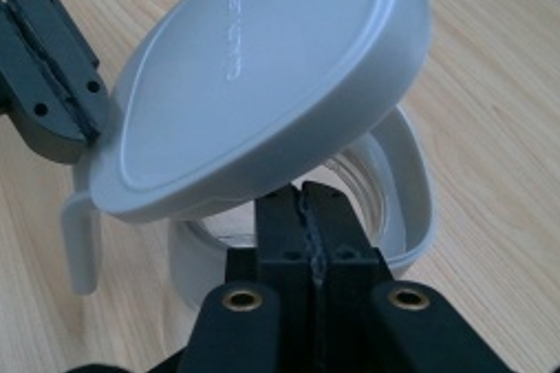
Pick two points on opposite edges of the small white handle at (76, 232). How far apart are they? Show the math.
Physical size ≈ 1.1 cm
Opposite edges: (63, 233), (98, 231)
Size in pixels = √((98 − 63)² + (233 − 231)²) = 35 px
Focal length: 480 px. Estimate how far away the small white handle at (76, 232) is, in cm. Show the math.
Distance from the camera = focal length × physical size ÷ size in pixels = 480 × 1.1 ÷ 35 = 15.1 cm
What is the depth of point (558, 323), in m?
0.239
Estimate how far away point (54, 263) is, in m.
0.220
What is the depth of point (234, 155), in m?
0.079
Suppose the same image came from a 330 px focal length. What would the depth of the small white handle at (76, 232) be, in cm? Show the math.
Distance from the camera = focal length × physical size ÷ size in pixels = 330 × 1.1 ÷ 35 = 10.4 cm
